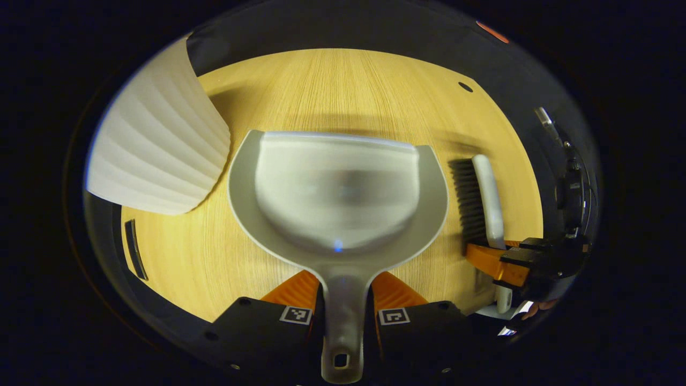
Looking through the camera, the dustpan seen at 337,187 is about 162 millimeters away.
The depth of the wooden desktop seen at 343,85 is 227 millimeters.
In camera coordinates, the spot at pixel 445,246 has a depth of 175 millimeters.
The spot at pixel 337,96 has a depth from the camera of 218 millimeters.
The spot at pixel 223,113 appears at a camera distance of 197 millimeters.
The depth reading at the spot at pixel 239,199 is 122 millimeters.
